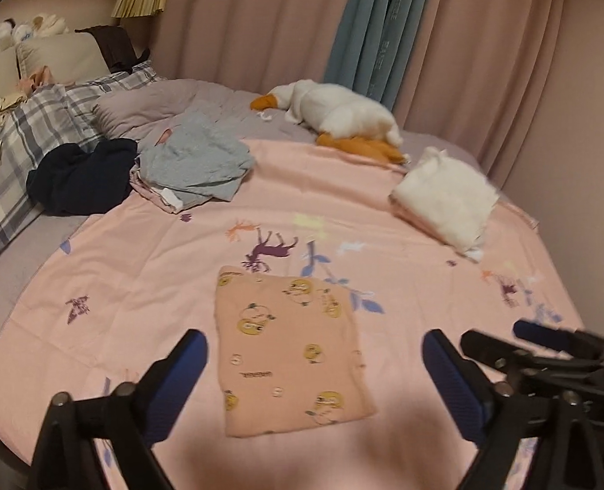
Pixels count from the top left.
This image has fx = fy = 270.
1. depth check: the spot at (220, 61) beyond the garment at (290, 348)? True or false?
True
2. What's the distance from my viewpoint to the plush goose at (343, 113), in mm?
Roughly 792 mm
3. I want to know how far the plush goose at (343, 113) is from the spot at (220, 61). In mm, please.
Roughly 802 mm
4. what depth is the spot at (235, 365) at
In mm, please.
Roughly 287 mm
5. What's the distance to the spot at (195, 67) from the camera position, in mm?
Roughly 1097 mm
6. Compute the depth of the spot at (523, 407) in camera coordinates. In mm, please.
Roughly 48 mm
